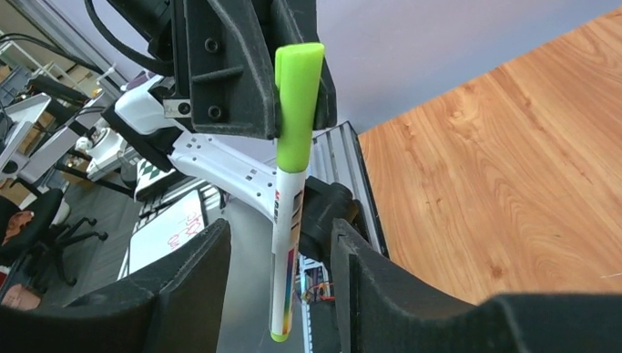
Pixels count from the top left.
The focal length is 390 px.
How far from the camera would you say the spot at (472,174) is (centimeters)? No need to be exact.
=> about 55 centimeters
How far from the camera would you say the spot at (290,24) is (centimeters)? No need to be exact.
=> about 14 centimeters
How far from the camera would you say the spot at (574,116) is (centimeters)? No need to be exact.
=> about 53 centimeters
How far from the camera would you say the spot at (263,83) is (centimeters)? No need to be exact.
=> about 12 centimeters
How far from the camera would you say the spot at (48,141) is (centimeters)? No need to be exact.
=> about 65 centimeters
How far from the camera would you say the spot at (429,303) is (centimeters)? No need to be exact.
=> about 7 centimeters
